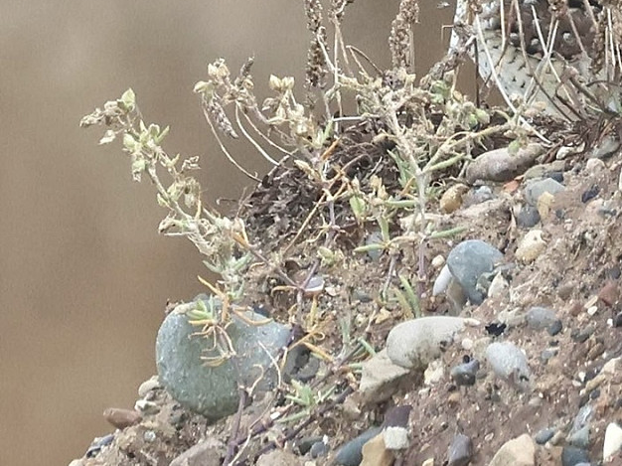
Tell me if the blue-grey rock at <224, 376> would slide into a 2 inches opening without touching the sides. Return a boolean.
true
How far is the blue-grey rock at <224, 376> from where the picture was taken, in inches?
15.7 inches
From the camera's point of view, which is nearer: the flat rock at <503, 163> or the small stone at <421, 340>?
the small stone
Tell me the actual length of the flat rock at <503, 163>. Give it in inches.
1.0 inches
